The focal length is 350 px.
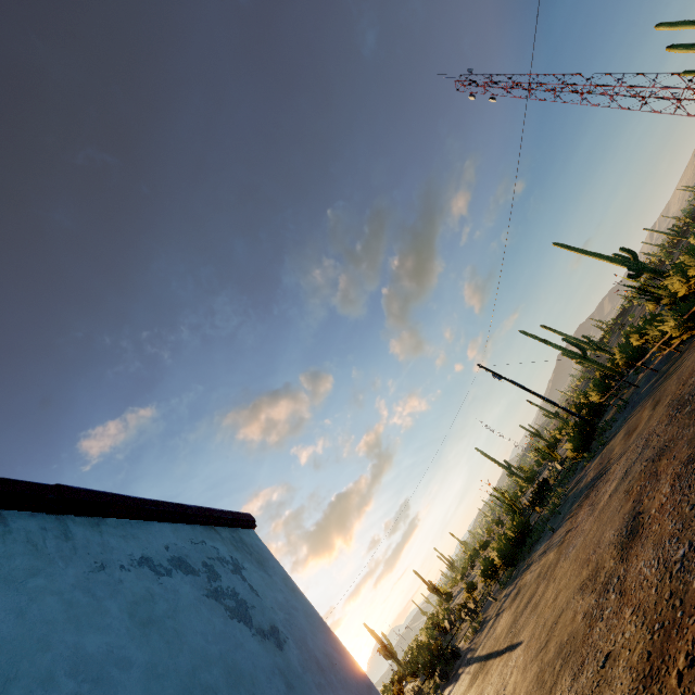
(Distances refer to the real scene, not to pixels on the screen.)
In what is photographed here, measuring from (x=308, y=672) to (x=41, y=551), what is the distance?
271 cm

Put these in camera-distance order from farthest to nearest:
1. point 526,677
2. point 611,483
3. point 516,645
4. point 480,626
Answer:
point 480,626 → point 611,483 → point 516,645 → point 526,677

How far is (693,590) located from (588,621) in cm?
328

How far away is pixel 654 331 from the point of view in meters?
16.8

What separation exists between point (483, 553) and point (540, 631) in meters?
75.3

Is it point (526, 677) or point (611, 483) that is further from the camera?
point (611, 483)

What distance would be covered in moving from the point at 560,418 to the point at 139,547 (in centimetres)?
7931

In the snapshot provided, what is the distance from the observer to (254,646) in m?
3.24

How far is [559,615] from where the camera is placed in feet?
27.7

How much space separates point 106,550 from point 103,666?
1.02m

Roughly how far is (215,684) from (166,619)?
0.61 meters

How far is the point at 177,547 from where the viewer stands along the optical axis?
12.1ft

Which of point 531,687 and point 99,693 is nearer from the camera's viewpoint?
point 99,693

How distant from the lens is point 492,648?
13.7 m

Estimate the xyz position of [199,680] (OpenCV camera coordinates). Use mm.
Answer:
(-1084, 2434, 2541)

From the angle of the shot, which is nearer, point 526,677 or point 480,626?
point 526,677

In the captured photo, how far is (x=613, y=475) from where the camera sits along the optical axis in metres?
12.7

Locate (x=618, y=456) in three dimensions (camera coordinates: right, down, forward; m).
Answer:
(10.83, 4.36, 13.89)

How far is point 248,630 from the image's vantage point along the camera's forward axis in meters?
3.37

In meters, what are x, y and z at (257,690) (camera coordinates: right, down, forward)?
(-0.73, 2.80, 2.84)

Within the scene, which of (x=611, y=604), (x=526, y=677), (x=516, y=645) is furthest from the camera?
(x=516, y=645)

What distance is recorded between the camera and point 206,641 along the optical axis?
2.90m

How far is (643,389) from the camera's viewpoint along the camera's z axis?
1809 centimetres
